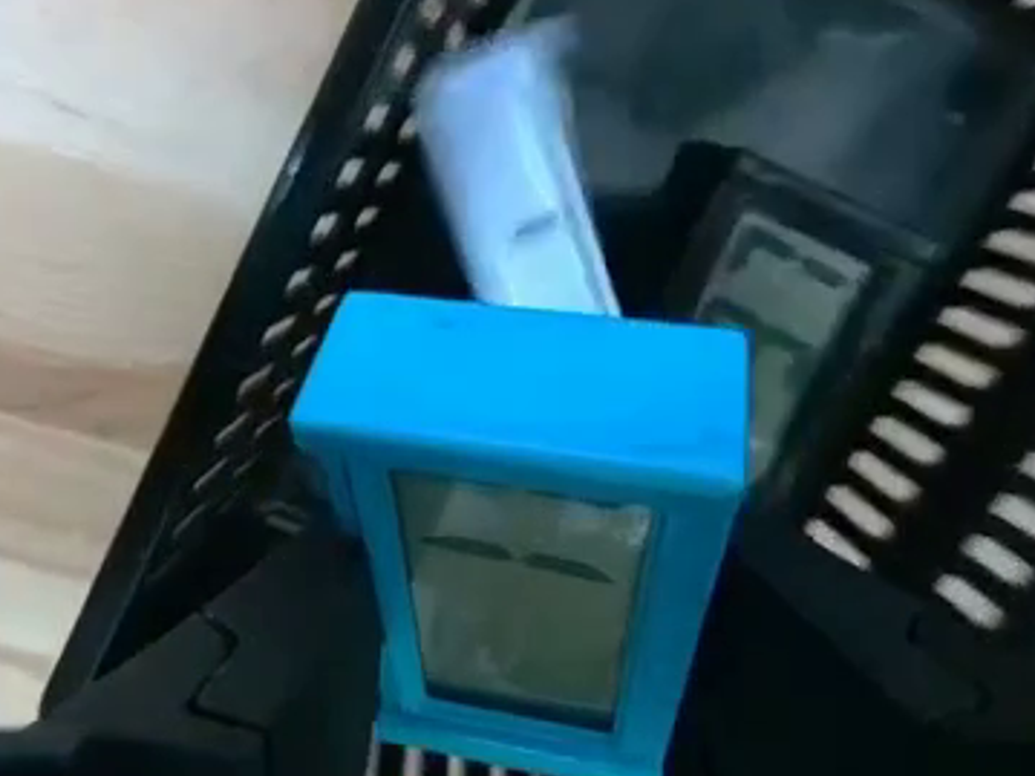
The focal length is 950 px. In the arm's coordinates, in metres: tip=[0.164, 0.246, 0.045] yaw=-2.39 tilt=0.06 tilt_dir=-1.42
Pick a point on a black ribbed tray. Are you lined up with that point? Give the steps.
Black ribbed tray: pixel (987, 128)
Going straight down, the gripper lands at: (552, 543)
Offset right in the picture ~ 0.076 m
Offset up in the picture ~ 0.044 m
Picture right, in the arm's axes = (cos(yaw), sin(yaw)) = (cos(-2.39), sin(-2.39)) = (-0.731, -0.683)
Picture up, in the arm's axes = (-sin(yaw), cos(yaw)) = (0.683, -0.731)
Move = offset right * picture right + offset up * picture up = 0.076 * (-0.731, -0.683) + 0.044 * (0.683, -0.731) = (-0.026, -0.084) m
Goal = tip + move = (0.164, 0.246) + (-0.026, -0.084) = (0.138, 0.162) m
Distance to move = sqrt((-0.026)**2 + (-0.084)**2) = 0.088 m
Lined up (within 0.02 m)? 0.088 >= 0.02, so no
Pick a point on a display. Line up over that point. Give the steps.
Display: pixel (788, 301)
Going straight down, the gripper lands at: (552, 543)
Offset right in the picture ~ 0.045 m
Offset up in the picture ~ 0.016 m
Picture right, in the arm's axes = (cos(yaw), sin(yaw)) = (cos(-2.39), sin(-2.39)) = (-0.731, -0.683)
Picture up, in the arm's axes = (-sin(yaw), cos(yaw)) = (0.683, -0.731)
Move = offset right * picture right + offset up * picture up = 0.045 * (-0.731, -0.683) + 0.016 * (0.683, -0.731) = (-0.022, -0.042) m
Goal = tip + move = (0.164, 0.246) + (-0.022, -0.042) = (0.142, 0.204) m
Distance to move = sqrt((-0.022)**2 + (-0.042)**2) = 0.047 m
Lined up to begin with (within 0.02 m)? 0.047 >= 0.02, so no
